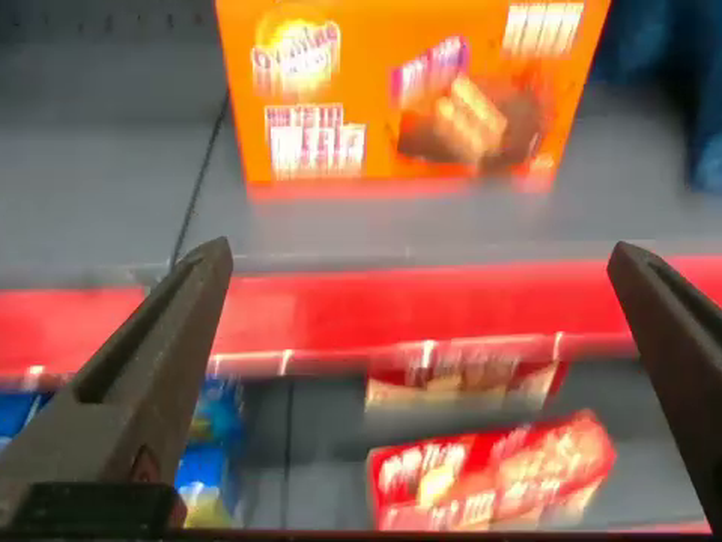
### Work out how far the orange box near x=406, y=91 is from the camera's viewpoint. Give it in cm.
24.7 cm

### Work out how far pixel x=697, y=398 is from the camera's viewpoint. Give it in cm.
8.4 cm

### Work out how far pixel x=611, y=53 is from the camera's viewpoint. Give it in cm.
39.4 cm

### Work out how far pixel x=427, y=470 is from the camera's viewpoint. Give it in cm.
47.5 cm

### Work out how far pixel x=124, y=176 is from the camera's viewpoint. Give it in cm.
29.1 cm

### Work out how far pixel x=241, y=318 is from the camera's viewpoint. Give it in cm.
24.0 cm

